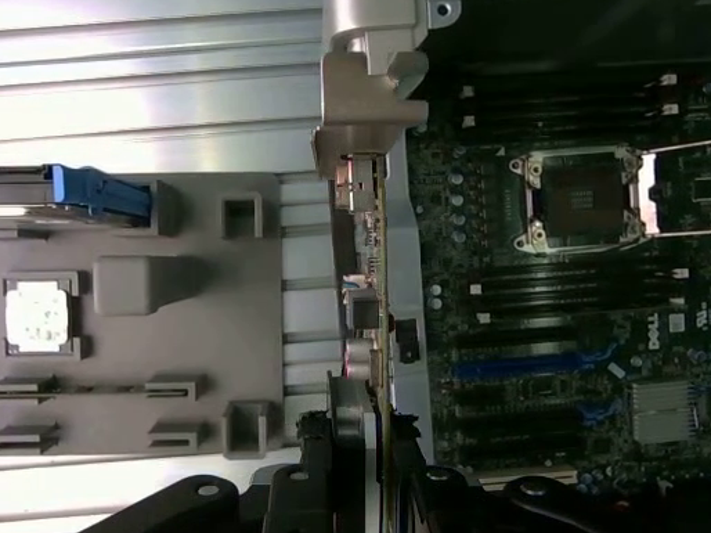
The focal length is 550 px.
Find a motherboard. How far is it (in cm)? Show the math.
Location: (591, 209)
Opposite edges: (589, 72), (601, 491)
Size in the image = sqrt((601 - 589)^2 + (491 - 72)^2) = 419 px
Real size ≈ 30.5 cm
Depth = focal length * real size / size in the image = 550 * 30.5 / 419 = 40.0 cm
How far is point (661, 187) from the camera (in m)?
0.392
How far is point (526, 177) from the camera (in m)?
0.386
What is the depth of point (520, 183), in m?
0.388
